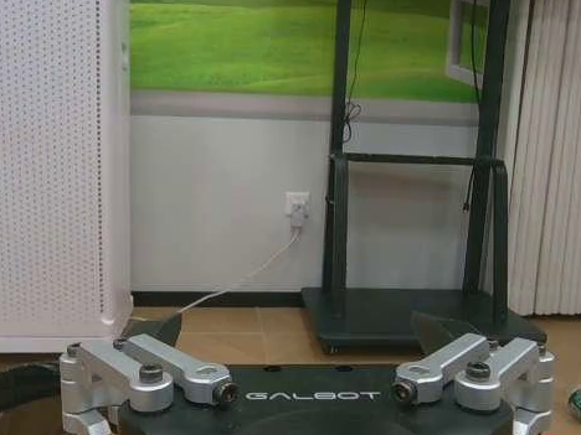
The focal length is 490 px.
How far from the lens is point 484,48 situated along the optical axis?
172.0 centimetres

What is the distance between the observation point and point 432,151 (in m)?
1.768

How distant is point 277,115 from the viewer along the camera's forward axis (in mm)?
1672

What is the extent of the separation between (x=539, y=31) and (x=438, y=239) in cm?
77.4

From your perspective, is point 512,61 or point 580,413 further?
point 512,61

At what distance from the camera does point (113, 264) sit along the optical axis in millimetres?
1236

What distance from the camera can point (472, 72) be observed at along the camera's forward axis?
173.3 cm

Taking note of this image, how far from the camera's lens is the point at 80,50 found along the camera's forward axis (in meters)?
1.106

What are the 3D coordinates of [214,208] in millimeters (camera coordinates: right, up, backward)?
(-268, 32, -1704)

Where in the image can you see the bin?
(4,433)

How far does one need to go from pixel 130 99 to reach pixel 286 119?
524 millimetres

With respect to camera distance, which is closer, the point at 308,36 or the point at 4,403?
the point at 4,403

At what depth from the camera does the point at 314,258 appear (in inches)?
70.28

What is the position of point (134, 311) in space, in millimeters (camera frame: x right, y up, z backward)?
(-523, -316, -1623)

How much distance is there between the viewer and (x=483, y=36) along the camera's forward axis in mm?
1713

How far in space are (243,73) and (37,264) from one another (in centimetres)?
88.4

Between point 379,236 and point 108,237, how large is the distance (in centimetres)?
98.1

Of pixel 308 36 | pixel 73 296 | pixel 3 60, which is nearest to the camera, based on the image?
pixel 3 60
